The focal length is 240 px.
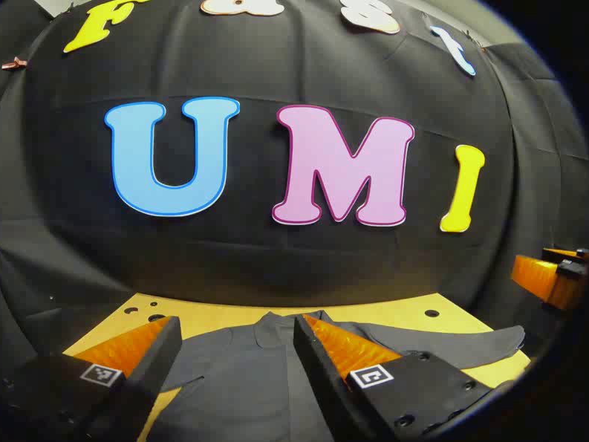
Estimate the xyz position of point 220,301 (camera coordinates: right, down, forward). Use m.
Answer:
(-0.209, 0.279, 0.650)

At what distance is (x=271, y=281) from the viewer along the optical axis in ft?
2.029

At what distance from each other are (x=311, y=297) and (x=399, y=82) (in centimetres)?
71.0

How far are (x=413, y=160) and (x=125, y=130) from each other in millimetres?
719

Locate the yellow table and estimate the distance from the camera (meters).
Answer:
[209, 316], 0.600 meters

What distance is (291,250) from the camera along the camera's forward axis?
57.8 centimetres

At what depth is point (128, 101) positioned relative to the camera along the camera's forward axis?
15.74 inches

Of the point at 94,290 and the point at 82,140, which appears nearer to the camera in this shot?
the point at 82,140

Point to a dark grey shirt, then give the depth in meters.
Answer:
[240, 394], 0.319 meters

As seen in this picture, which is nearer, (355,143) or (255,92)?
(255,92)

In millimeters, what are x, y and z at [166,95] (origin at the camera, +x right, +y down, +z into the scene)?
(-276, -333, 417)

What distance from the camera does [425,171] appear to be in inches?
22.16

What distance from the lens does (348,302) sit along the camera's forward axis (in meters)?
0.677

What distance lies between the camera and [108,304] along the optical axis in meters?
0.570

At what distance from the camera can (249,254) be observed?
1.883ft

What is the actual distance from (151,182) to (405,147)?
2.067 feet

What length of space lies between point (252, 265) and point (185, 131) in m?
0.404

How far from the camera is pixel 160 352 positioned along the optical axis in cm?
9.2

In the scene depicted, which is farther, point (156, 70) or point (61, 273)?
point (61, 273)

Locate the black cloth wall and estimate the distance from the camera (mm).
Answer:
(246, 253), 572 mm
